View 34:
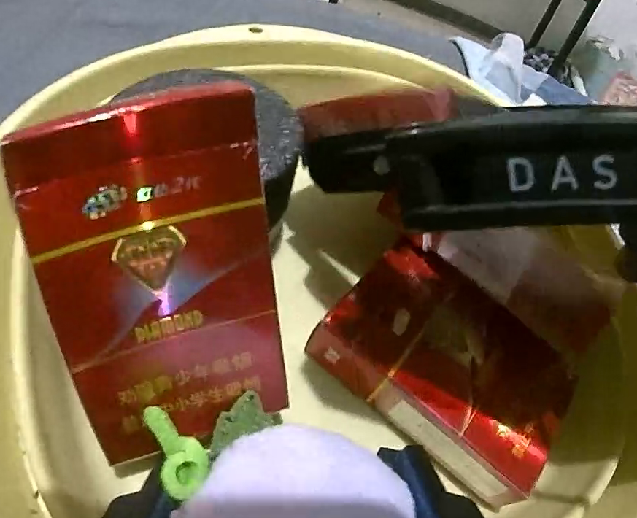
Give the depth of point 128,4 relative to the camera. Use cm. 25.3
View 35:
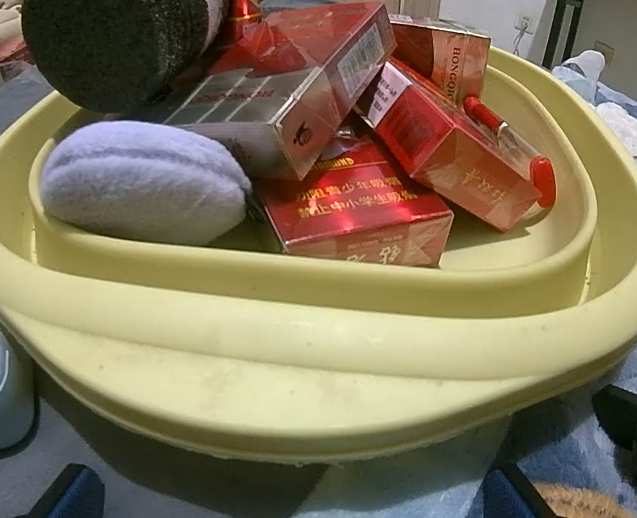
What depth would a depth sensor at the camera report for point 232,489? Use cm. 10.2
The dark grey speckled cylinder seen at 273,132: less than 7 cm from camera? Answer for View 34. no
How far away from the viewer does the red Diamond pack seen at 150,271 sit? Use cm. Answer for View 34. 10.1
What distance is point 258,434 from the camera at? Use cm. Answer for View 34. 10.0
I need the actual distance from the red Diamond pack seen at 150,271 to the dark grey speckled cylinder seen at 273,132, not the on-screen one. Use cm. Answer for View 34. 6.4
